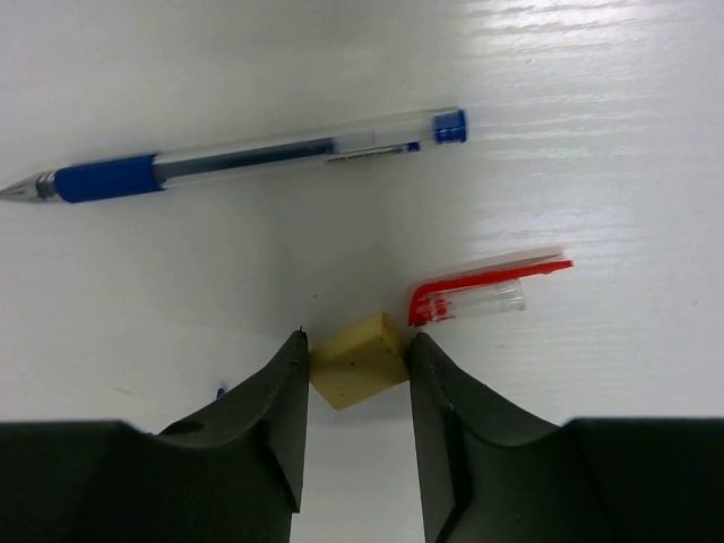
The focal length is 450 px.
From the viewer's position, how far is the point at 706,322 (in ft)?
0.457

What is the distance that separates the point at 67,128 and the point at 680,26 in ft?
0.516

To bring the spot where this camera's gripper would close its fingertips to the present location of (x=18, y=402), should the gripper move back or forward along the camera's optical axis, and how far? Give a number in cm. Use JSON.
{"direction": "forward", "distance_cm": 3.1}

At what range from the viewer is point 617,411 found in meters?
0.160

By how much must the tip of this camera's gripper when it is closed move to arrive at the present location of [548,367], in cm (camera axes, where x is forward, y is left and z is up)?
(0.3, -6.4, -0.9)

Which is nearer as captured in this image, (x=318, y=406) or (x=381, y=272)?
(x=381, y=272)

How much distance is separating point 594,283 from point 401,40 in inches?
3.52

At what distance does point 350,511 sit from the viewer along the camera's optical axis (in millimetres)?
201

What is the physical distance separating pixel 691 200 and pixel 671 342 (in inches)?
1.94

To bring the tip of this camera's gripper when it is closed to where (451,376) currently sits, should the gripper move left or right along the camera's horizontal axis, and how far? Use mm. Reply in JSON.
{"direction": "right", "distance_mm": 22}

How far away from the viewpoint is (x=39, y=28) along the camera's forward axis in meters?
0.110

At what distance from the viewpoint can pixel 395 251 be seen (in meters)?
0.134

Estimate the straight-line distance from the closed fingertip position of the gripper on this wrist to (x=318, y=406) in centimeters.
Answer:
3.8

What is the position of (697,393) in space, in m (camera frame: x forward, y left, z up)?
(0.153, -0.114, -0.040)

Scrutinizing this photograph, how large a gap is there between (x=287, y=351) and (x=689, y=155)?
118mm

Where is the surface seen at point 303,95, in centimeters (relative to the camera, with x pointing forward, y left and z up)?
(11.4, 1.7, 4.7)

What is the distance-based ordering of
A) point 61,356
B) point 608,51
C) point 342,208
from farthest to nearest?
point 61,356 > point 342,208 > point 608,51

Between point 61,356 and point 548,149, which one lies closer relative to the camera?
point 548,149

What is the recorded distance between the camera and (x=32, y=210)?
0.446 ft

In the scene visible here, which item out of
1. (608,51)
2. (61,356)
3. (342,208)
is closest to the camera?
(608,51)

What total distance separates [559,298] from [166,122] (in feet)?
0.411

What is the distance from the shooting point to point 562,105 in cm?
11.1

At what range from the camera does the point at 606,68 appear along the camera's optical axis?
0.106 metres

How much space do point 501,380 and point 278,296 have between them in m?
0.082

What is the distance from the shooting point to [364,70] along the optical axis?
11.0 centimetres

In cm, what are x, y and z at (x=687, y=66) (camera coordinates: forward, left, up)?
(10.5, -7.5, 5.0)

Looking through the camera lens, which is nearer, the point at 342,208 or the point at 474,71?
the point at 474,71
